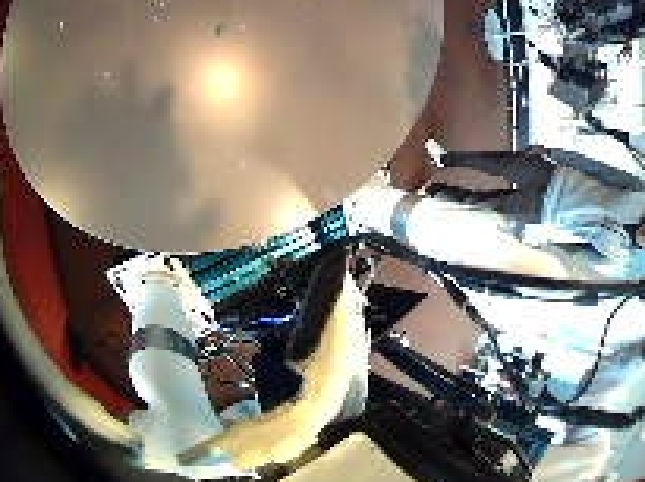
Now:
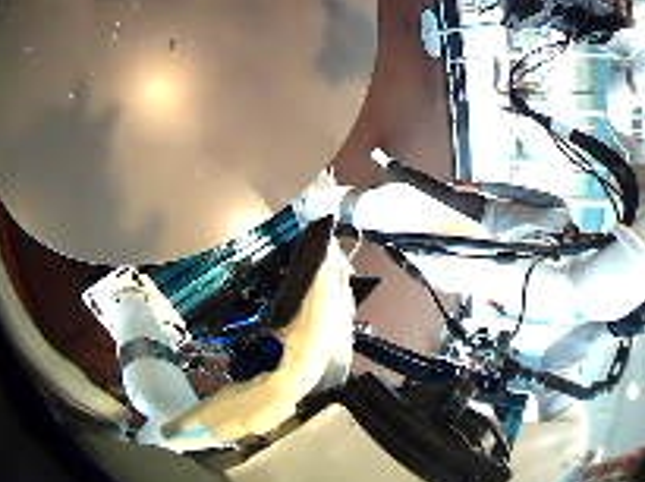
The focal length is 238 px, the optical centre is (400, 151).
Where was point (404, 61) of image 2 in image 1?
[463, 64]
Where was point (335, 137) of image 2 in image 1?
[392, 138]
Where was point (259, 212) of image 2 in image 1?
[305, 211]
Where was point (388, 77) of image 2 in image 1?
[449, 79]
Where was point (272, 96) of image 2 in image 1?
[327, 90]
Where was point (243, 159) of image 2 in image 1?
[293, 154]
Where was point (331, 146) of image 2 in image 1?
[388, 147]
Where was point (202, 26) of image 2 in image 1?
[254, 14]
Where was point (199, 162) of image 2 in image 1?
[245, 154]
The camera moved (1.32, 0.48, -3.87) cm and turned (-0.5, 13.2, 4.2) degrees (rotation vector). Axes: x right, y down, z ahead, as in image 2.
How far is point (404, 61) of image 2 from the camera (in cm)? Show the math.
In image 1: (463, 64)
Lens distortion: small
Corrected for the turn = (463, 64) rotated by (0.5, -13.2, -4.2) degrees = (401, 62)
Shift in x = 401 - 404 = -3 px, too small to triangulate
Depth by eye ~ 221.8 cm
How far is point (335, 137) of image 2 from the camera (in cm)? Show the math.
In image 1: (392, 138)
Lens distortion: small
Corrected for the turn = (392, 138) rotated by (0.5, -13.2, -4.2) degrees = (335, 138)
Shift in y = 138 - 137 = 1 px, too small to triangulate
Depth by eye ~ 48.7 cm
